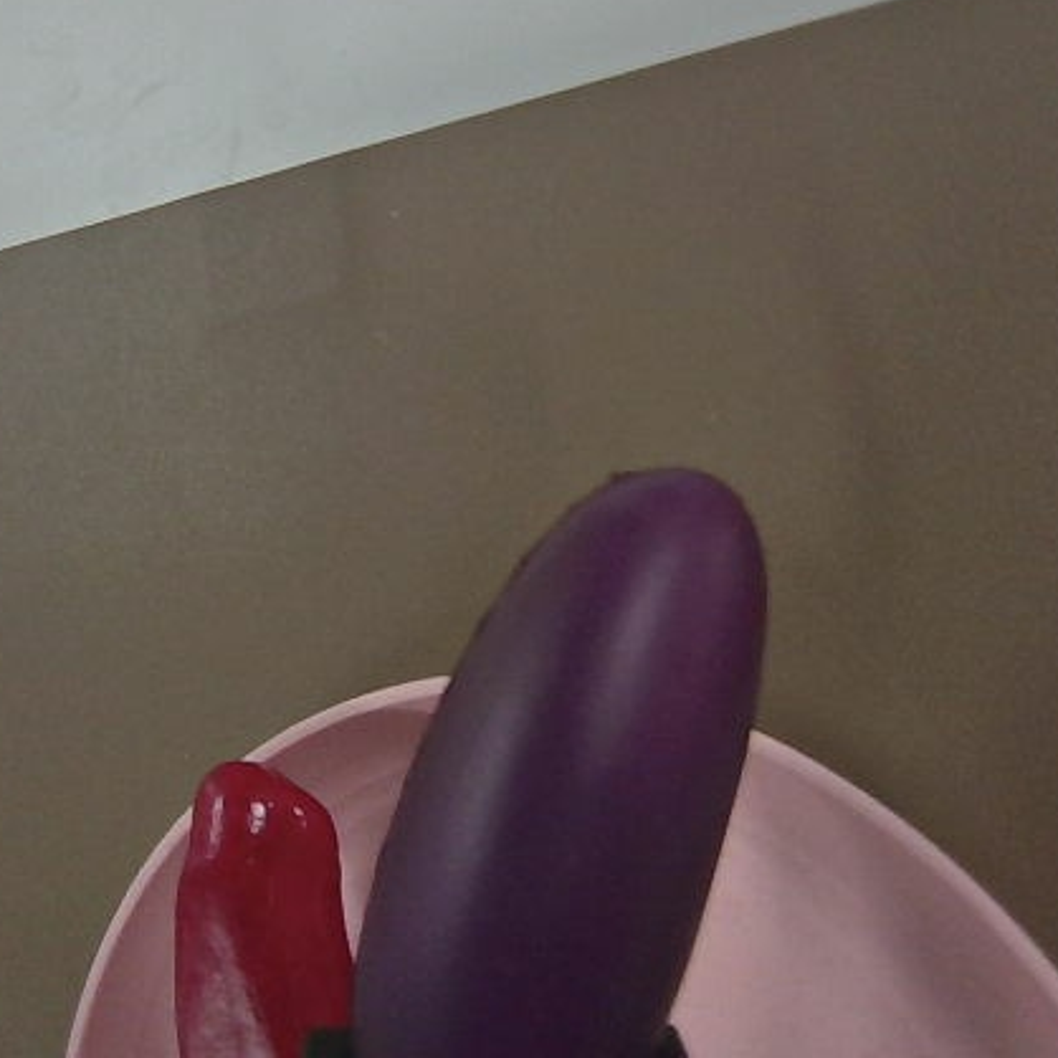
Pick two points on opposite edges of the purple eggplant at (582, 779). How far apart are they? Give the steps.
Physical span ≈ 3.5 cm
Opposite edges: (426, 736), (726, 819)
Apparent span = sqrt((726 - 426)^2 + (819 - 736)^2) = 311 px
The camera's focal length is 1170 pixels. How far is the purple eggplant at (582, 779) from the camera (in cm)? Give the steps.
Distance from the camera = focal length * physical span / apparent span = 1170 * 3.5 / 311 = 13.2 cm
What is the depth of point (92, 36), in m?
0.451
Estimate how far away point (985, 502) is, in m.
0.207
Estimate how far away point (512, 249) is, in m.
0.254
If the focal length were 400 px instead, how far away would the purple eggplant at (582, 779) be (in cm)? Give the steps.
Distance from the camera = focal length * physical span / apparent span = 400 * 3.5 / 311 = 4.5 cm
